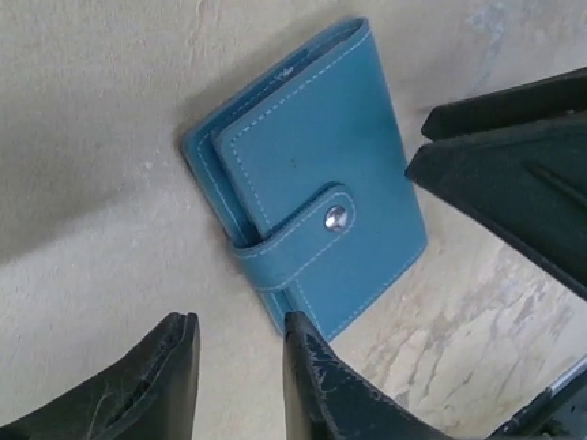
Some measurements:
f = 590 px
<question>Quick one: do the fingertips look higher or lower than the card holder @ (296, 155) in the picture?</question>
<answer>lower</answer>
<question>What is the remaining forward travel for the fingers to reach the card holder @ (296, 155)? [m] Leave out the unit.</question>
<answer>0.067</answer>
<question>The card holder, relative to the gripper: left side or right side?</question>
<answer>right</answer>
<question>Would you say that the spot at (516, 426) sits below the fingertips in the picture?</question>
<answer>yes</answer>
